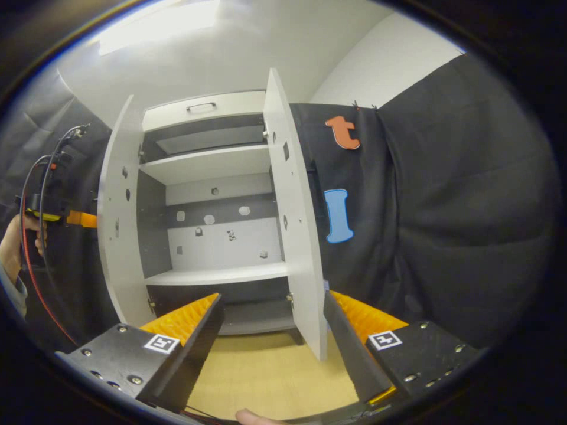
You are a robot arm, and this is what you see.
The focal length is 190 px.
- i need the depth for the spot at (282, 268)
In inches, please. Leave out the unit.
= 23.1
- Tell me the distance from the camera to the spot at (237, 82). In inches, please. Leave out the unit.
= 70.8
- Depth reading at the spot at (251, 77) in inches? Leave out the unit.
= 69.4
- In three-dimensional space, how far apart are the spot at (387, 147) and the spot at (251, 77) in inches? Leave out the unit.
= 75.7
- Find the depth of the spot at (401, 280). In inches, please. Leave out the unit.
= 37.5
- Given the spot at (296, 169) and the spot at (387, 147), return the one farther from the camera.
= spot at (387, 147)
